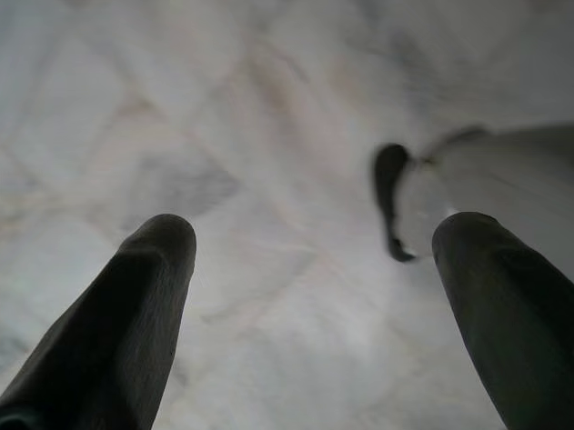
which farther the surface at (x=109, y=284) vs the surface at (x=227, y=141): the surface at (x=227, y=141)
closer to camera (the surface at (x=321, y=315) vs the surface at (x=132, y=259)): the surface at (x=132, y=259)
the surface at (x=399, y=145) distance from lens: 21.7 in
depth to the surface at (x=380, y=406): 24.1 in
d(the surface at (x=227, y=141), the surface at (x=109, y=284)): 20.8 in
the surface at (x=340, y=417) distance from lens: 24.5 in
